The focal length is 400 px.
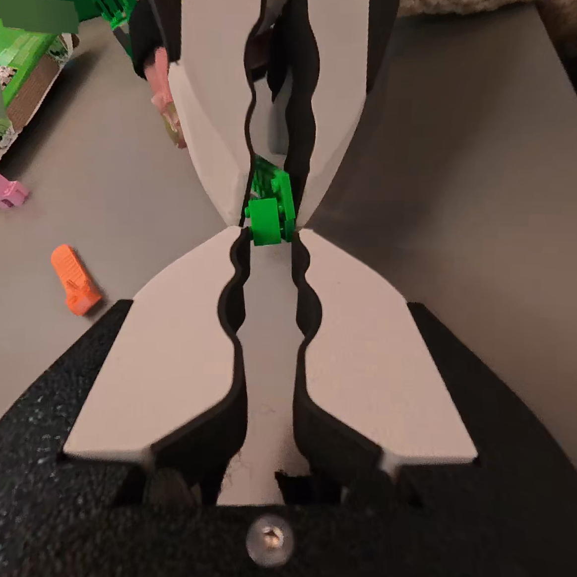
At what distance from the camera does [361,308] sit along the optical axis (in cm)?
9.5

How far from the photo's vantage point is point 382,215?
188 mm

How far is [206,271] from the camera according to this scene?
4.10 inches

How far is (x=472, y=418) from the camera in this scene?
73 mm

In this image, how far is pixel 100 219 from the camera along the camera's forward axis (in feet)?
0.88

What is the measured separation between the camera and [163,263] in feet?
0.73

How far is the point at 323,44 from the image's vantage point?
5.20 inches

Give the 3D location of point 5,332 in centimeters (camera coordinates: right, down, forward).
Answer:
(-18.1, 2.7, 24.5)

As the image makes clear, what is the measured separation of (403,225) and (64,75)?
477mm

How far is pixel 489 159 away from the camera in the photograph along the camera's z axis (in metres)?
0.18

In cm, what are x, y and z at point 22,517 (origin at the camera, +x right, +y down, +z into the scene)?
(-3.7, 3.1, 5.5)

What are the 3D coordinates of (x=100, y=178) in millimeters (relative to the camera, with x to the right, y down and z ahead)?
(-148, -87, 297)

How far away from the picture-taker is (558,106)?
0.598 ft
